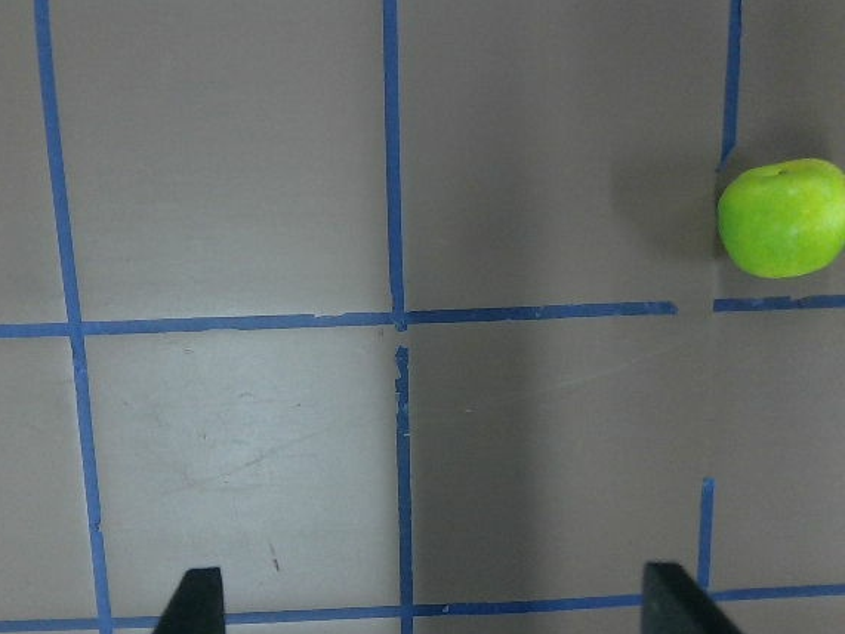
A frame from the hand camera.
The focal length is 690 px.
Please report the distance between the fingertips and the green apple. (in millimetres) 398 millimetres
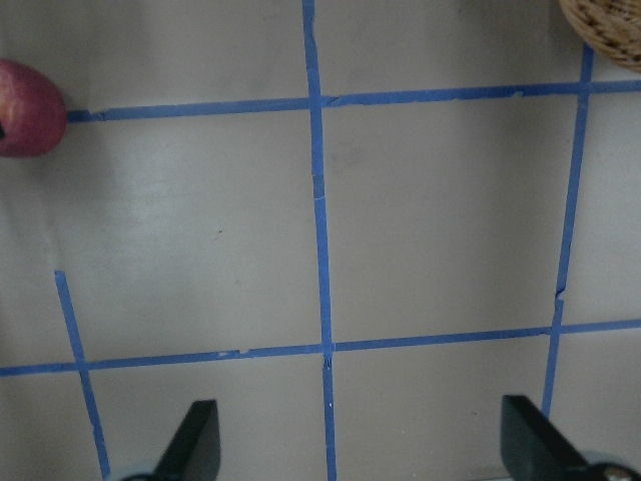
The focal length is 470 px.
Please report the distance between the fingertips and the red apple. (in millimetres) 319 millimetres
